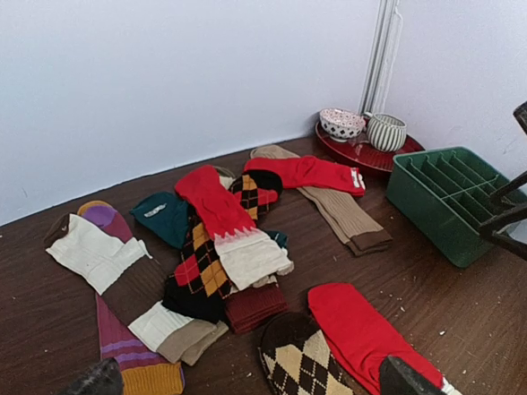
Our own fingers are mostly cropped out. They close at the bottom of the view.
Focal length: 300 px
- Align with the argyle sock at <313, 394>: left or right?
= right
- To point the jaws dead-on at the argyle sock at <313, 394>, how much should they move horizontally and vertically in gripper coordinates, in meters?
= 0.064 to the right and 0.188 down
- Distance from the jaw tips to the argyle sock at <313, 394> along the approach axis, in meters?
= 0.112
